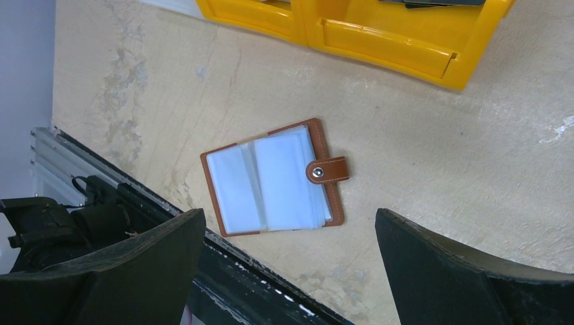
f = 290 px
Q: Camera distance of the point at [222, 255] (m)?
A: 0.361 m
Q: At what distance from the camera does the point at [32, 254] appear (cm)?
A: 30.4 cm
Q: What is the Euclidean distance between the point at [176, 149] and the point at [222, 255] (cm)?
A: 14.8 cm
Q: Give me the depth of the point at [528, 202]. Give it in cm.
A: 20.9 cm
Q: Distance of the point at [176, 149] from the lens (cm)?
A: 37.9 cm
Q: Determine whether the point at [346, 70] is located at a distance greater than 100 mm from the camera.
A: yes
